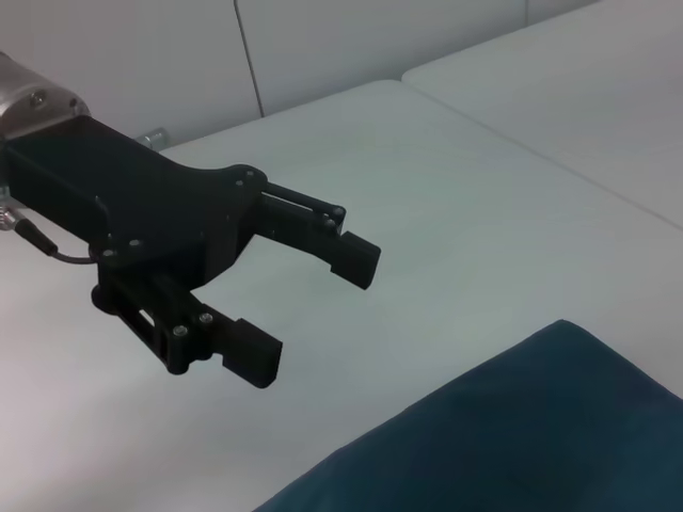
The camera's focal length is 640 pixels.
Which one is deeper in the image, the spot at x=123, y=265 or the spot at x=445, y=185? The spot at x=445, y=185.
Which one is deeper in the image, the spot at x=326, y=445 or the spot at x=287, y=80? The spot at x=287, y=80.
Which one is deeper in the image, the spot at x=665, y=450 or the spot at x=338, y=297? The spot at x=338, y=297.
